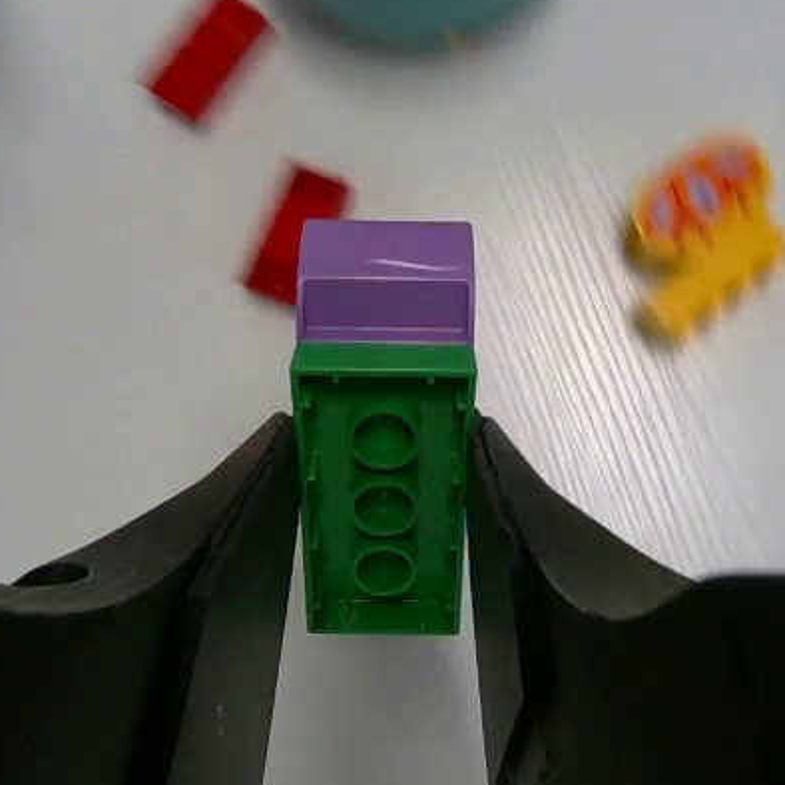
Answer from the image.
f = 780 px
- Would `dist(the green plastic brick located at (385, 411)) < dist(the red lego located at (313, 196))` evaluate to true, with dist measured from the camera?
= yes
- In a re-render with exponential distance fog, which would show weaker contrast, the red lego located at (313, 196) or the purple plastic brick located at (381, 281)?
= the red lego
